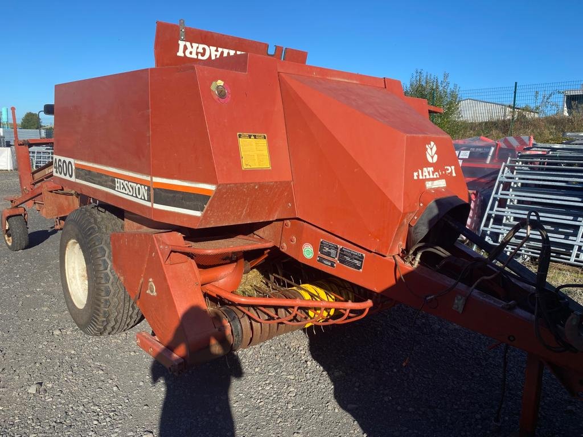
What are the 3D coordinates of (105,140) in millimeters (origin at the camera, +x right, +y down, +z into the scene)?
(-1359, -567, 3246)

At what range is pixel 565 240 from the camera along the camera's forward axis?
588 centimetres

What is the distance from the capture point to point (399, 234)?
250cm

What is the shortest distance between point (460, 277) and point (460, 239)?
456 centimetres

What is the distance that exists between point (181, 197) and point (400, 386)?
2004 millimetres

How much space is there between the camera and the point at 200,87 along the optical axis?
2.47 metres

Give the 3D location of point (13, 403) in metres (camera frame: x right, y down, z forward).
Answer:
(-1.79, 1.19, 2.86)

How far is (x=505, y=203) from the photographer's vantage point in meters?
7.04

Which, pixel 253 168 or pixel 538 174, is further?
pixel 538 174

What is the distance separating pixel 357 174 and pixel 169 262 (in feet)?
4.07

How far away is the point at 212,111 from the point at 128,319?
75.2 inches

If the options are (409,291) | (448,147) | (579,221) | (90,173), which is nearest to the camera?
(409,291)

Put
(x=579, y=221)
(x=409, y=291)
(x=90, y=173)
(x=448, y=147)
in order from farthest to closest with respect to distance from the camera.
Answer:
(x=579, y=221) > (x=90, y=173) > (x=448, y=147) > (x=409, y=291)

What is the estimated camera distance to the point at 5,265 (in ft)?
18.7

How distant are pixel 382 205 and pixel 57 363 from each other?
2683 millimetres

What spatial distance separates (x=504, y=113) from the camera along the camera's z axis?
14148 millimetres

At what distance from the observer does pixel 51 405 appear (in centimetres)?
286

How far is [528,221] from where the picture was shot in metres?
2.14

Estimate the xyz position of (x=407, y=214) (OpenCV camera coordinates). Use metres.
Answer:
(0.64, -0.02, 2.47)

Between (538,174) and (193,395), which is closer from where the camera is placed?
(193,395)

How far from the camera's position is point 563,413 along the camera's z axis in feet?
9.48

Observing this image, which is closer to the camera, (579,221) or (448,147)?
(448,147)

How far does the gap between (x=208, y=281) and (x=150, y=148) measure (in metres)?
1.03
